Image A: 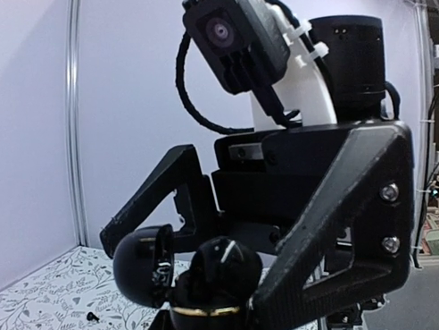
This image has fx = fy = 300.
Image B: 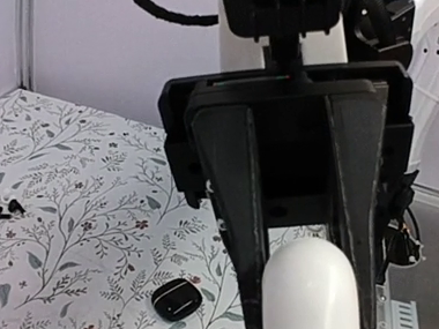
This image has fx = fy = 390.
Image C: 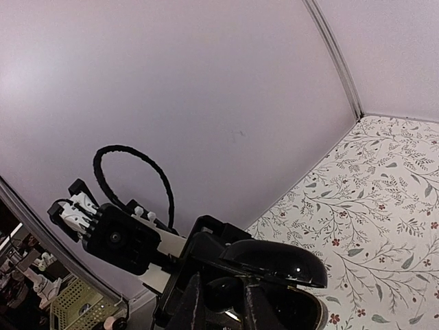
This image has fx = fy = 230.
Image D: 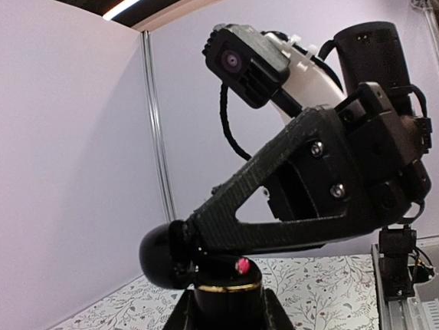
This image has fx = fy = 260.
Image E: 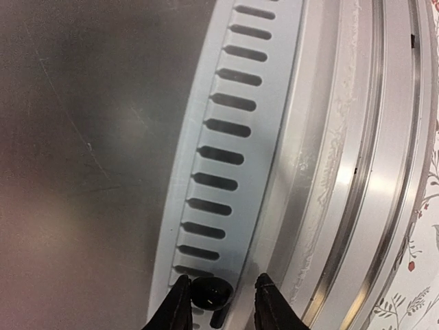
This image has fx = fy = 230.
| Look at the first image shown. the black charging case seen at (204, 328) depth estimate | 67 millimeters |
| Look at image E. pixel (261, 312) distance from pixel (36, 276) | 129 millimeters |
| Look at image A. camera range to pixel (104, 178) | 895 millimeters |
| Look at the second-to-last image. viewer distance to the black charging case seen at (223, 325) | 67 millimeters |
